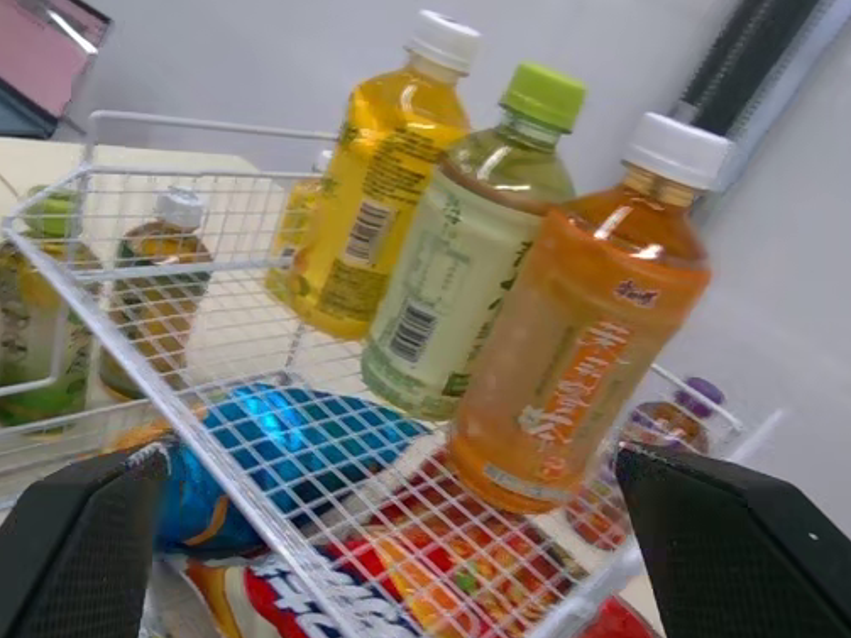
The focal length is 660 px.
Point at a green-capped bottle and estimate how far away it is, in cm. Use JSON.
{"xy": [498, 180], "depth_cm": 27.2}
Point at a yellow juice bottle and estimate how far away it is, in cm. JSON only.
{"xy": [403, 119], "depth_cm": 30.1}
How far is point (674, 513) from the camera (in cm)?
8.8
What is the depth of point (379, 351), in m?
0.335
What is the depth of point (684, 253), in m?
0.237
